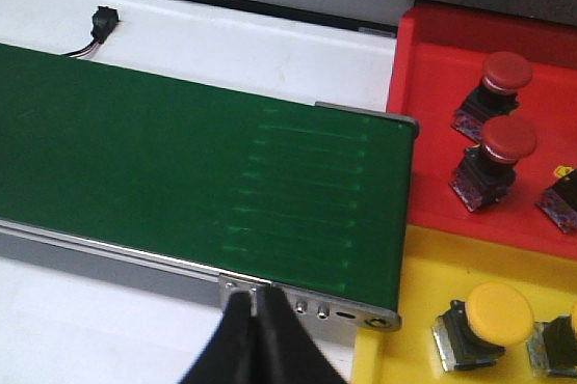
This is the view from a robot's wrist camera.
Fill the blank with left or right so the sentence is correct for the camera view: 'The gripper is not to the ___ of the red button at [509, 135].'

Right

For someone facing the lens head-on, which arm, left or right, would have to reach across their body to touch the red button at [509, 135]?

Right

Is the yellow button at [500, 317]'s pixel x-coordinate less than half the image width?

No

